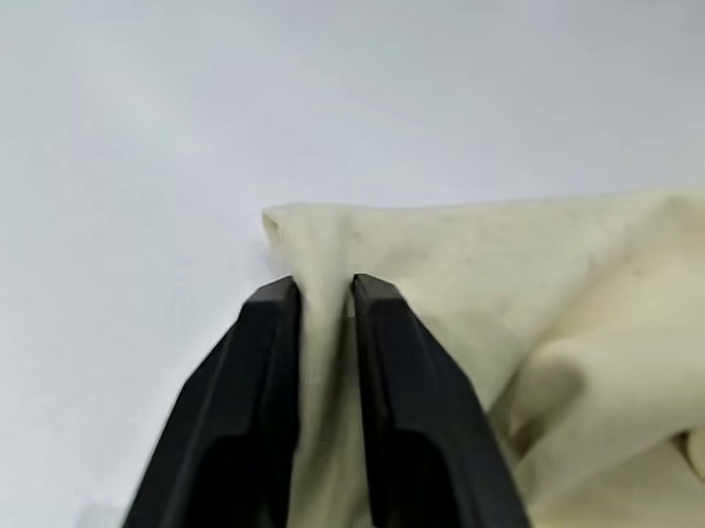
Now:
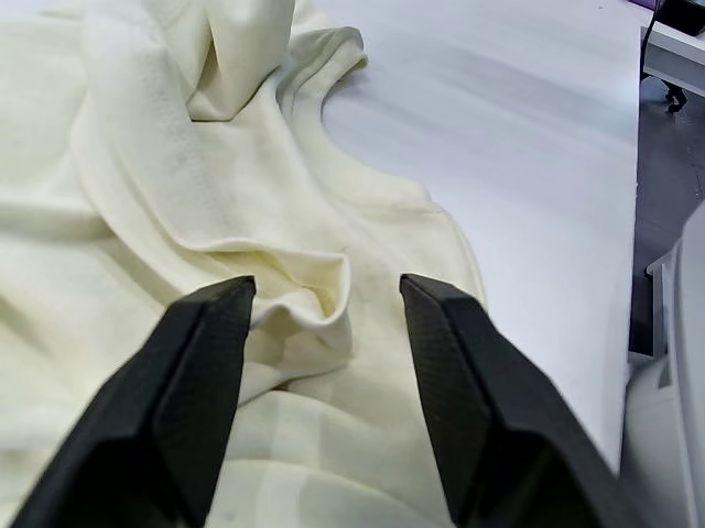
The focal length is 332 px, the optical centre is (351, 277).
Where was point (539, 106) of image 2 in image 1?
out of view
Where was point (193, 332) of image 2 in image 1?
on the gripper
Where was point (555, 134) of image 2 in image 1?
out of view
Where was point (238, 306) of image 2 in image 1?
on the gripper
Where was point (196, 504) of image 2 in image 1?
on the gripper
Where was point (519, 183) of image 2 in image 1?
out of view
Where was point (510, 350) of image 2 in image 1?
on the gripper
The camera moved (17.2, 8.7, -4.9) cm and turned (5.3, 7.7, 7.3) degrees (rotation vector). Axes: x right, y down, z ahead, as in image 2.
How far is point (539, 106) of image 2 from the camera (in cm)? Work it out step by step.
Same point in image 1: out of view, so can't triangulate
Depth ≈ 25.2 cm
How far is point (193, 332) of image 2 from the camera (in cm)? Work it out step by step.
Same point in image 1: it moves with the camera, so can't triangulate
Depth ≈ 6.4 cm
